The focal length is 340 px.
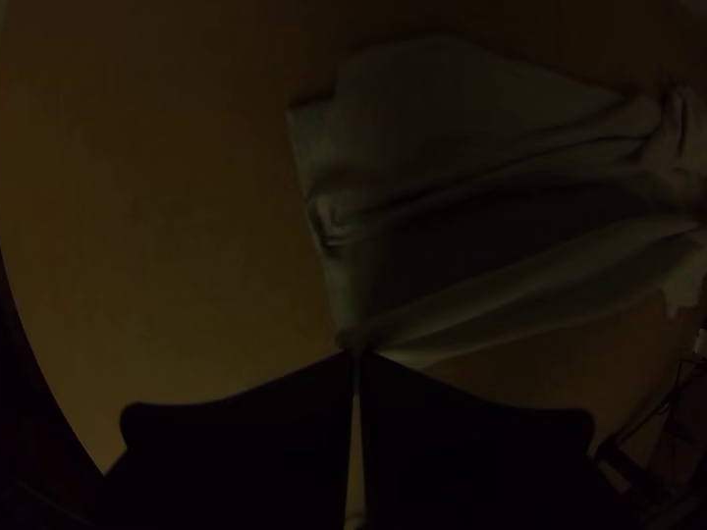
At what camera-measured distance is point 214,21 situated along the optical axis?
172mm

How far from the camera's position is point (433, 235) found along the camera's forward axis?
0.20 m

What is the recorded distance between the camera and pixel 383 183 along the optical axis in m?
0.19

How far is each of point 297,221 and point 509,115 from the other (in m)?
0.17

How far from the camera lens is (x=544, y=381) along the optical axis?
0.938 feet

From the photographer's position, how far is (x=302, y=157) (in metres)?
0.20

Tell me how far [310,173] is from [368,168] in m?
0.04

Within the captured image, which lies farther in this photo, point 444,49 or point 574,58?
point 574,58

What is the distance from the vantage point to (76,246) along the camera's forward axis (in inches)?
7.10

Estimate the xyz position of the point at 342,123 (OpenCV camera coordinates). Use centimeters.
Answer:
(-0.7, -8.8, 19.7)

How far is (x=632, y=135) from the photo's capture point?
0.762 feet

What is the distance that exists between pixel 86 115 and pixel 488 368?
37.2 centimetres

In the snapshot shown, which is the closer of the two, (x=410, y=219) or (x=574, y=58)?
(x=410, y=219)

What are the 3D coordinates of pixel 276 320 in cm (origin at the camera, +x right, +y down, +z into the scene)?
(-5.1, 3.7, 22.0)

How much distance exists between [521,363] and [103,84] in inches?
16.05

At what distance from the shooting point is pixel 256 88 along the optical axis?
7.44 inches

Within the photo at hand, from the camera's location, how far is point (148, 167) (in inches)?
7.24

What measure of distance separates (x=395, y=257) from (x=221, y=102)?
148mm

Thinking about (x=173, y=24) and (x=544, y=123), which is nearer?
(x=173, y=24)

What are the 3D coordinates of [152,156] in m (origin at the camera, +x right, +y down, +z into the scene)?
(-0.129, -0.070, 0.183)

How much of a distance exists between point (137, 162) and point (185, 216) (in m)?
0.05
